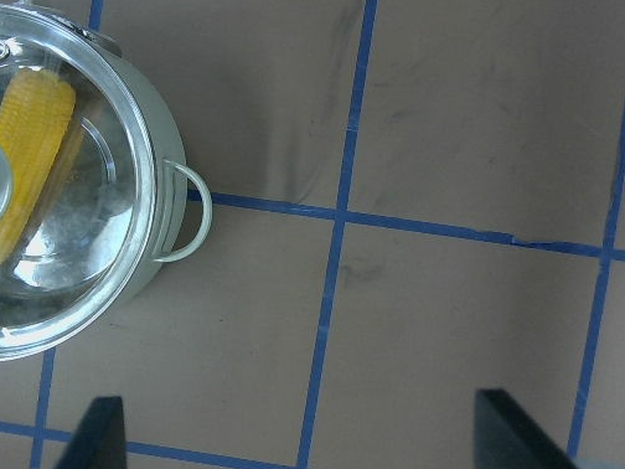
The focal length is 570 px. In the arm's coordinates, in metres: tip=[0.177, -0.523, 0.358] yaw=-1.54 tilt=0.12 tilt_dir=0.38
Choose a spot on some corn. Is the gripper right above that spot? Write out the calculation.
Corn: at (39, 102)
Going straight down, the gripper lands at: (283, 263)
Offset right in the image ≈ -0.180 m
Offset up in the image ≈ 0.132 m
Image right, in the arm's axes = (cos(yaw), sin(yaw)) = (cos(-1.54), sin(-1.54)) = (0.031, -1.000)
Image up, in the arm's axes = (-sin(yaw), cos(yaw)) = (1.000, 0.031)
Move = offset right × image right + offset up × image up = -0.180 × (0.031, -1.000) + 0.132 × (1.000, 0.031) = (0.126, 0.184) m
Target = tip + move = (0.177, -0.523) + (0.126, 0.184) = (0.303, -0.339) m
Length of the move = √(0.126² + 0.184²) = 0.223 m
Lined up (within 0.02 m)? 0.223 ≥ 0.02, so no
